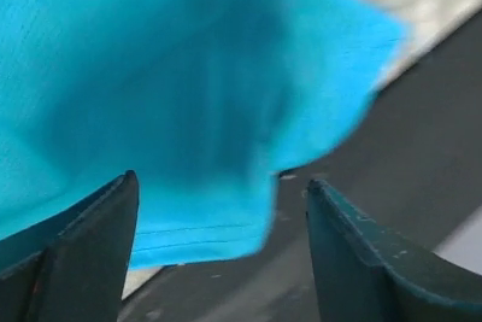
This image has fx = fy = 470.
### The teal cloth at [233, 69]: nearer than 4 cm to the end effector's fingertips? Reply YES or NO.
NO

